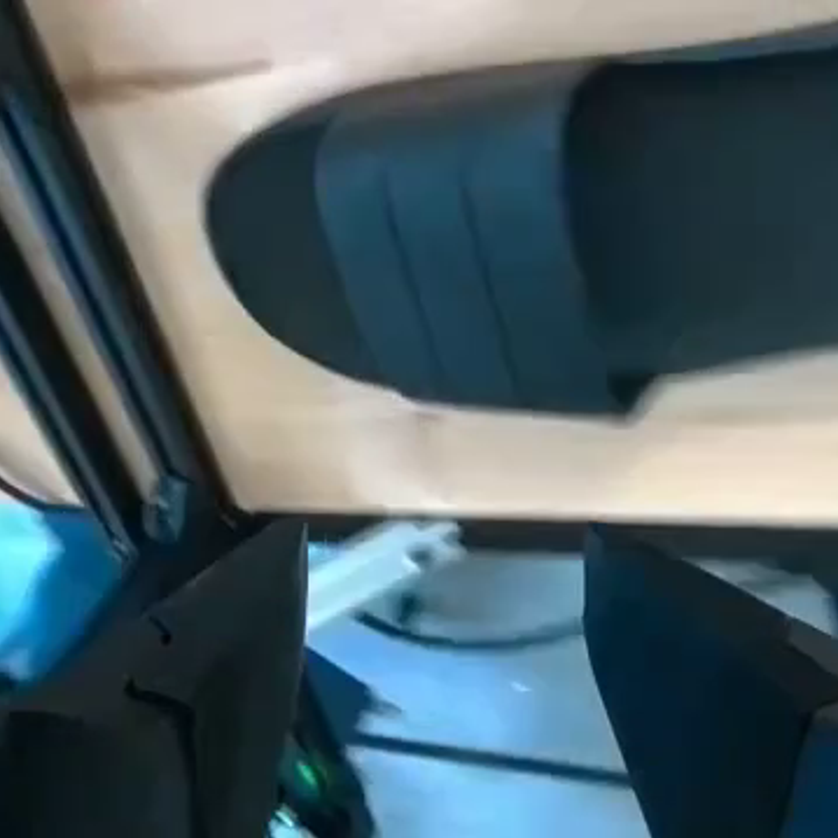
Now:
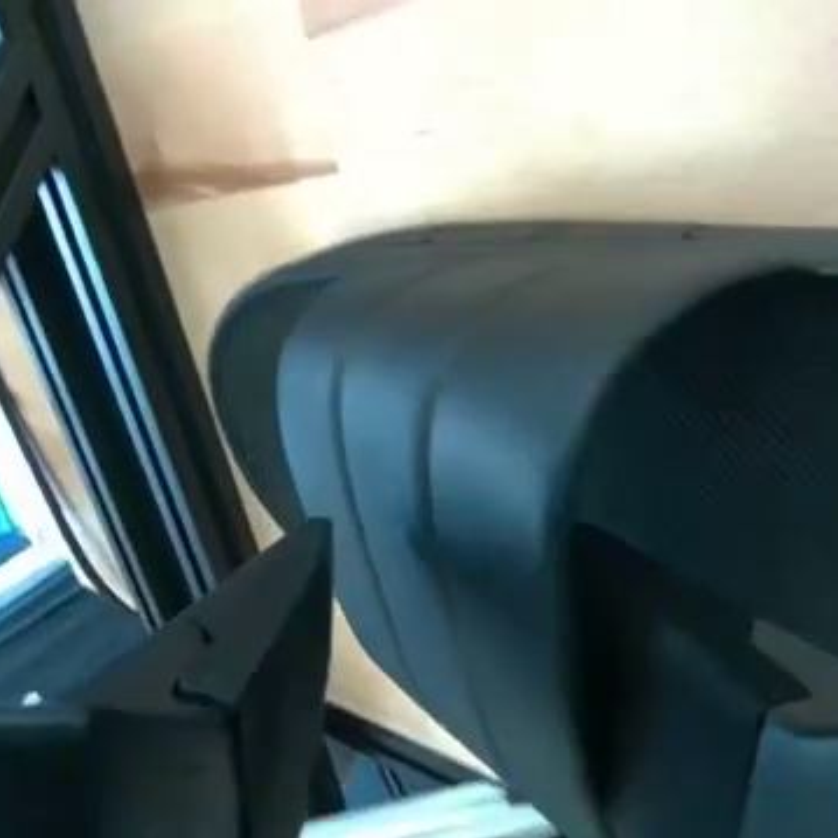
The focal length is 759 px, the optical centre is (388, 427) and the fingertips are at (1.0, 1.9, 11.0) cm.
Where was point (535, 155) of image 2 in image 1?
[405, 33]
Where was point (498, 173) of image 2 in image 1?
[399, 50]
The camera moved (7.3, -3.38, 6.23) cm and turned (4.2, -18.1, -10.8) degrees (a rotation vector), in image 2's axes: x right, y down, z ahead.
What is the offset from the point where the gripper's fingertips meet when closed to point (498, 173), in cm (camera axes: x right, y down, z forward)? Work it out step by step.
Same point in image 1: (399, 50)
Lens distortion: small
Corrected for the turn = (399, 50) rotated by (-4.2, 18.1, 10.8) degrees = (713, 125)
Disparity in x = 713 - 498 = 215 px
Pixels from centre = 713 - 388 = 325 px
Depth = (focal length · move right - pixels from centre · move ahead) / disparity = (759 · 7.3 - 325 · 6.23) / 215 = (5540.7 - 2024.75) / 215 = 3515.95 / 215 = 16.4 cm
Right of the camera = (x - centre x) · depth / focal length = (498 - 388) · 16.4 / 759 = 2.4 cm
Down from the camera = (y - centre y) · depth / focal length = (173 - 427) · 16.4 / 759 = -5.5 cm
Offset = (right, down, depth) - fingertips = (2.4, -5.5, 16.4) - (1.0, 1.9, 11.0) = (1.4, -7.4, 5.4) cm
If I closed now, would that point be between the fingertips? no
